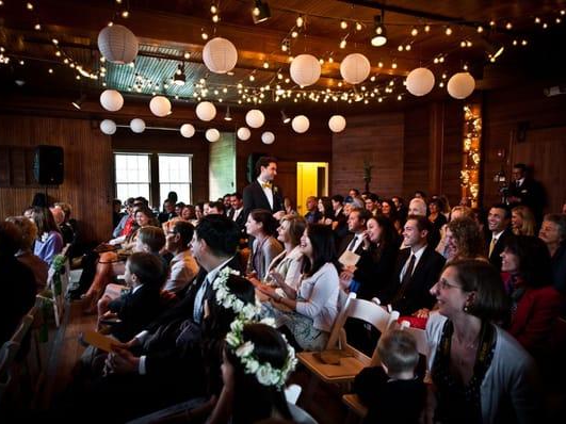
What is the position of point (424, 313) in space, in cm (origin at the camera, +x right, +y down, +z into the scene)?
(100, 72, 287)

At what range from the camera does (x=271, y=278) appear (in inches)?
131

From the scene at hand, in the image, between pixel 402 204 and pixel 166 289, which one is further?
pixel 402 204

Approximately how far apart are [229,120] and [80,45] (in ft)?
17.8

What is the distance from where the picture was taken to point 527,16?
4.96 meters

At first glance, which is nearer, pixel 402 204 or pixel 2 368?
pixel 2 368

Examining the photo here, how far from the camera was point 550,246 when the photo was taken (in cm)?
336

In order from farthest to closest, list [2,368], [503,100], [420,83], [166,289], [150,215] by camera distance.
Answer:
[503,100] → [150,215] → [420,83] → [166,289] → [2,368]

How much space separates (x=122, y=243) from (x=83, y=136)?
481 cm

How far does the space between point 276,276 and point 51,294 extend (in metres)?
2.86

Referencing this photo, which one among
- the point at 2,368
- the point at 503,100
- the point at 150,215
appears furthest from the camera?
the point at 503,100

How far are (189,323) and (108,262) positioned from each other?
3.24 metres

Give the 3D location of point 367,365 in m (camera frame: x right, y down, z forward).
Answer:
(0.51, 0.93, 2.47)

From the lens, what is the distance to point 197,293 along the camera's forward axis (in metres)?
2.39

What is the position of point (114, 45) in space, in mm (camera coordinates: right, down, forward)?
(-1412, -1400, 3466)

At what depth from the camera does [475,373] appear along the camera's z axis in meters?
1.63

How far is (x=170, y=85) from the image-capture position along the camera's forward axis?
27.2 ft

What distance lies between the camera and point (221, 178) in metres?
13.0

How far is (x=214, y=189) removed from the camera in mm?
13719

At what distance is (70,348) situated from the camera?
13.3 feet

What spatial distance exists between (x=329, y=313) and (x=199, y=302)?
36.2 inches

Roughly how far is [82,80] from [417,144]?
754cm

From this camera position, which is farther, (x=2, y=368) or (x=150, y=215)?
(x=150, y=215)
